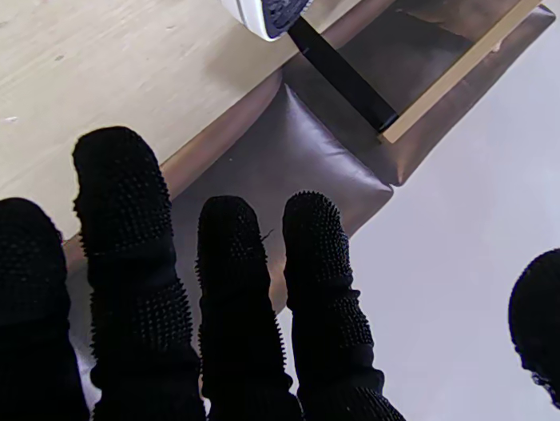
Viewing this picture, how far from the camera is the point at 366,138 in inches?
22.92

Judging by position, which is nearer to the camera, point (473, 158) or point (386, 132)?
point (386, 132)

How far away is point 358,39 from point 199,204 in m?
0.311

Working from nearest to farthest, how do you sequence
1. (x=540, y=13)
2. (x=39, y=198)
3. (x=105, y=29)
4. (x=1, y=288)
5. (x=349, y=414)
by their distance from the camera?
(x=1, y=288)
(x=349, y=414)
(x=105, y=29)
(x=39, y=198)
(x=540, y=13)

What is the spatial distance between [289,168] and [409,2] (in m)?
0.298

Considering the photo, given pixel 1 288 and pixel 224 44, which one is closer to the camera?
pixel 1 288

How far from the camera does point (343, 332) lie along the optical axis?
0.109 m

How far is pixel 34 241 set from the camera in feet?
0.267

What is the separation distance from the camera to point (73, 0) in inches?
8.23

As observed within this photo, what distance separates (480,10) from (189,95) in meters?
0.466

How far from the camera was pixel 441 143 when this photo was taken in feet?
1.943

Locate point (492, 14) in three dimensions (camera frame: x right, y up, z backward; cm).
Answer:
(29.3, 27.1, -66.0)

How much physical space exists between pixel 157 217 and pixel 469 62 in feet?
1.218

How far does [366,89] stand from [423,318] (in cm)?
28.4

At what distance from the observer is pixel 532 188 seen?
590 mm

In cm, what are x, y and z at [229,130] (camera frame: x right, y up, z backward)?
(-6.4, 9.9, -54.4)

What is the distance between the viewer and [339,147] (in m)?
0.572

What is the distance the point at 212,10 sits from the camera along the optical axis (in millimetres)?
333

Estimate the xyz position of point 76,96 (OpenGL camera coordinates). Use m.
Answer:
(-0.131, 0.073, -0.272)

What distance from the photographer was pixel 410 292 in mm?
538

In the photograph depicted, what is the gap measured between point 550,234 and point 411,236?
0.566 ft

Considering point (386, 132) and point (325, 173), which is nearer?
point (386, 132)

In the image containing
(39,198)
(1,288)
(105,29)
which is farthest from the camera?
(39,198)
